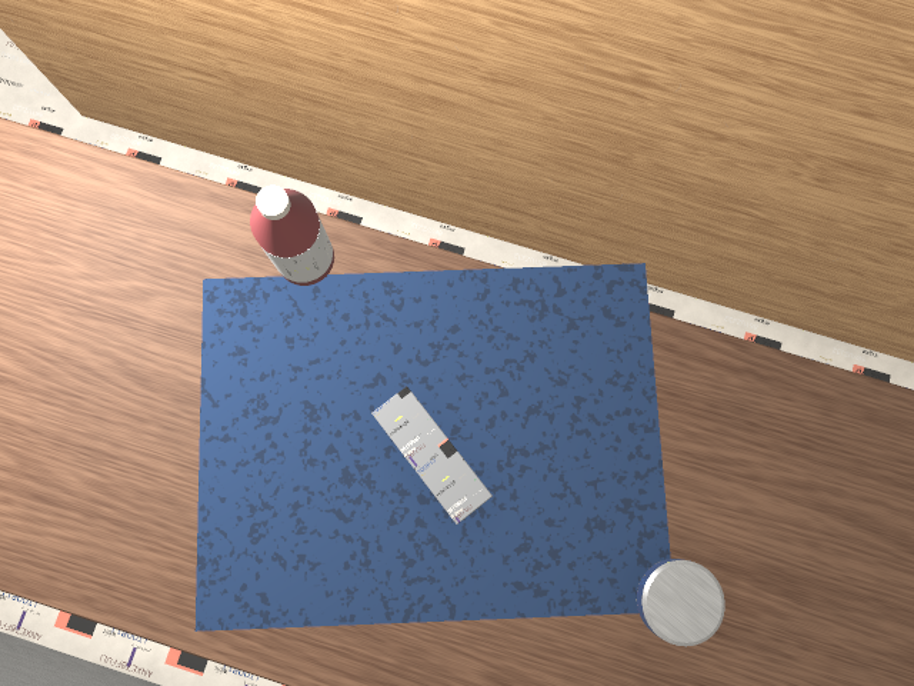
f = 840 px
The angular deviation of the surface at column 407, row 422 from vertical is 90 deg.
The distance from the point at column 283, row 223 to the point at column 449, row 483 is 12 inches.
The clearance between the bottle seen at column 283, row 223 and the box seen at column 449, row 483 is 7 inches.
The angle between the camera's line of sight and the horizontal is 79 deg.
